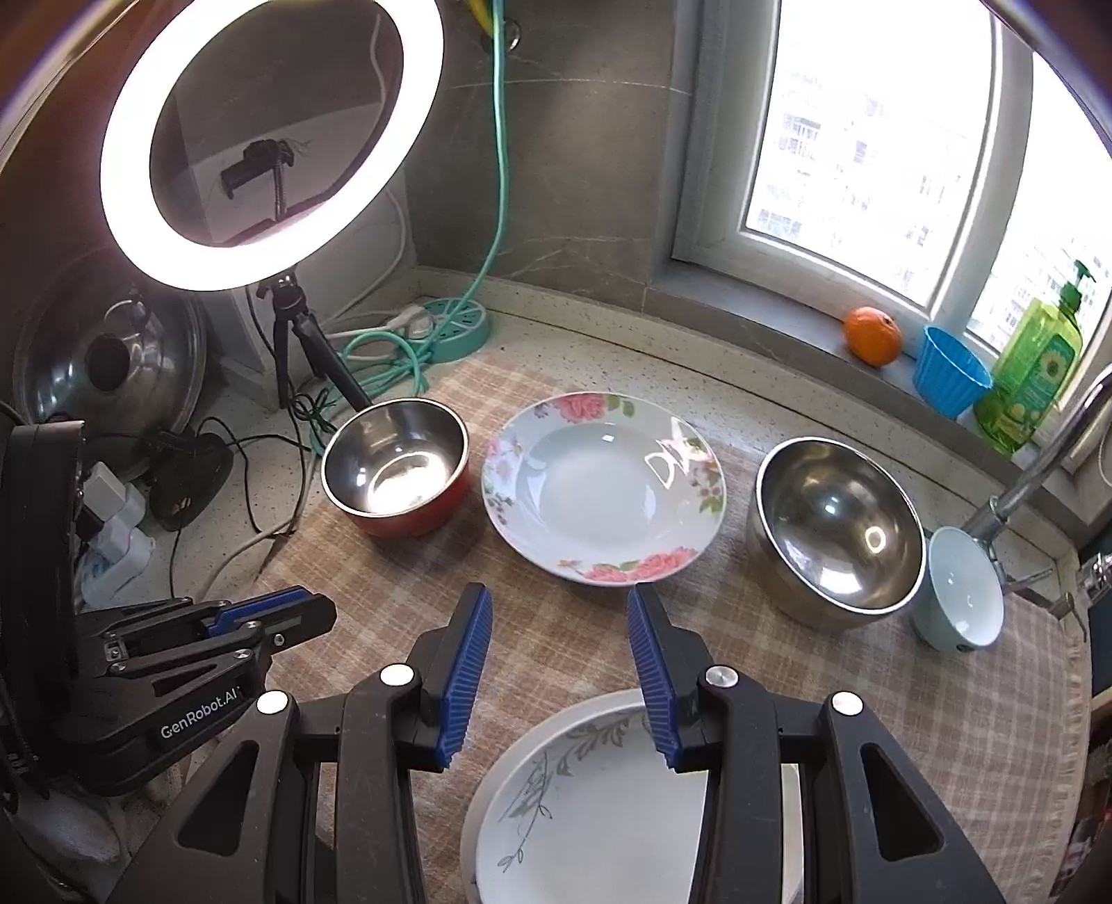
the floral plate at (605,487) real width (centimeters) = 17.9
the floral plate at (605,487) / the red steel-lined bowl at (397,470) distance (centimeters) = 16.8
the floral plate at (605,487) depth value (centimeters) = 34.4
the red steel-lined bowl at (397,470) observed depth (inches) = 12.8
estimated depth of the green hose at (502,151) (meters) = 0.284
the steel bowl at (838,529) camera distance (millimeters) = 281
